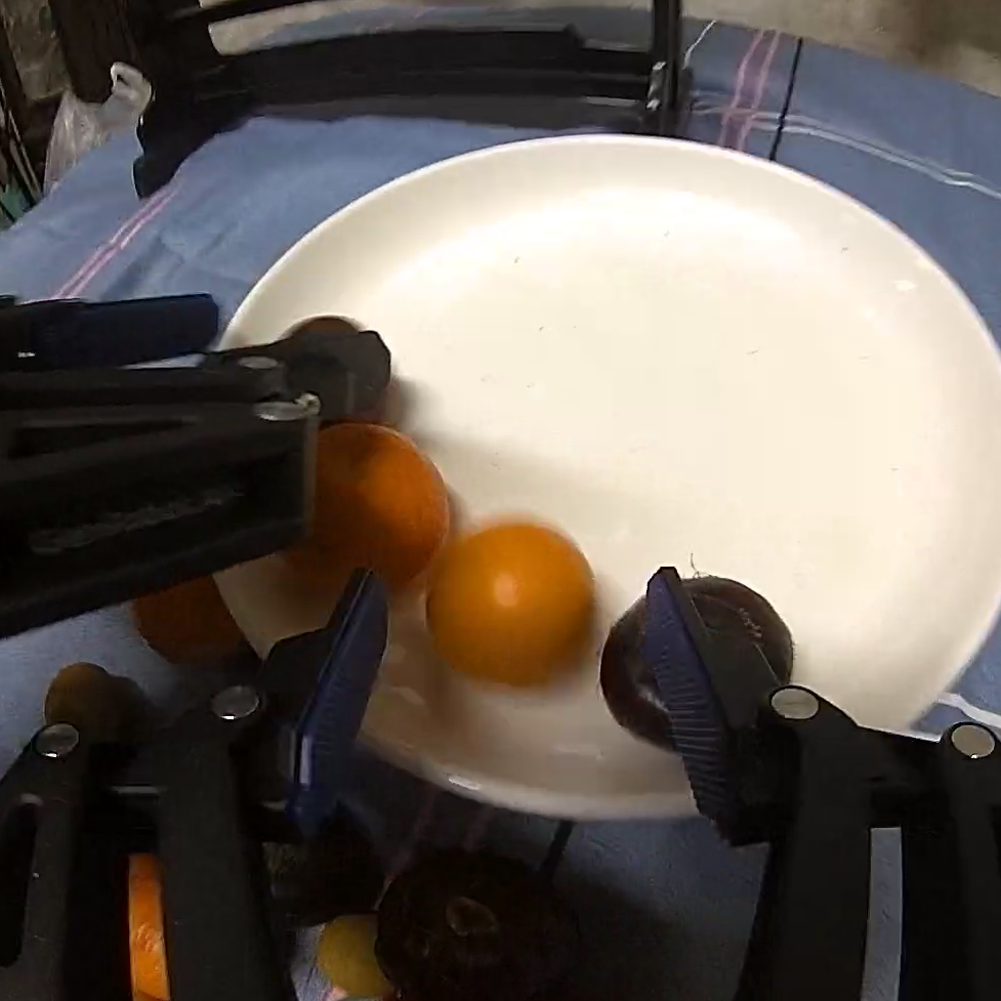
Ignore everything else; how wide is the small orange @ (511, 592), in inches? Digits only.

1.4

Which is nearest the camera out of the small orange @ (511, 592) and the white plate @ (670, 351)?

small orange

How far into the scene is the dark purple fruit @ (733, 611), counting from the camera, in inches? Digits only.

4.9

